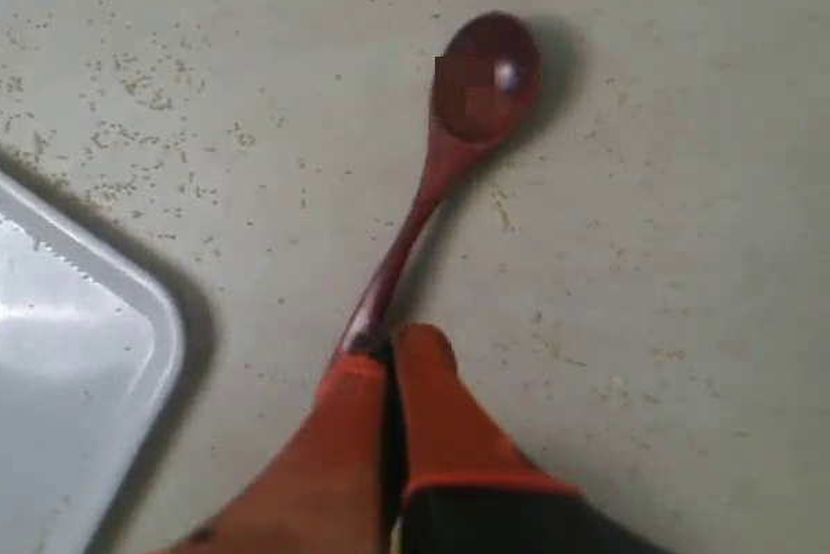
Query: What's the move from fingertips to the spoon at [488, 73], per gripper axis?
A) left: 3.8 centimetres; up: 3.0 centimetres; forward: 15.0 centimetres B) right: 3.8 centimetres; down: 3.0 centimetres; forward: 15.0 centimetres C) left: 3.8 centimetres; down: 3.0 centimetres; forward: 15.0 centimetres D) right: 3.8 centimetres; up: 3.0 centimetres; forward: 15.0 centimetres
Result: D
